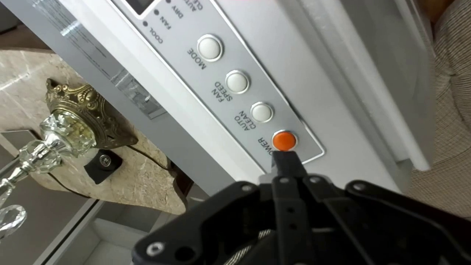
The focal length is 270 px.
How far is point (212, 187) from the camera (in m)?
0.314
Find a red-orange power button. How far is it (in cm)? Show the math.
Location: (284, 141)
Edge pixels: (272, 141), (296, 141)
Size in the image = 296 - 272 = 24 px
Real size ≈ 1.6 cm
Distance from the camera = focal length * real size / size in the image = 270 * 1.6 / 24 = 18.0 cm
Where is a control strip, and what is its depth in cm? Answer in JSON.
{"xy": [259, 85], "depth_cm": 16.2}
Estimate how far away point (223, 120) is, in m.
0.181
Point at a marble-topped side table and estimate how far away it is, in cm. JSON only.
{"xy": [143, 184], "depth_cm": 79.7}
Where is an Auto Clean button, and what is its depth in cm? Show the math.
Location: (261, 112)
Edge pixels: (250, 108), (273, 116)
Size in the image = sqrt((273 - 250)^2 + (116 - 108)^2) = 24 px
Real size ≈ 1.5 cm
Distance from the camera = focal length * real size / size in the image = 270 * 1.5 / 24 = 16.9 cm
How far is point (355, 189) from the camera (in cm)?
11.9
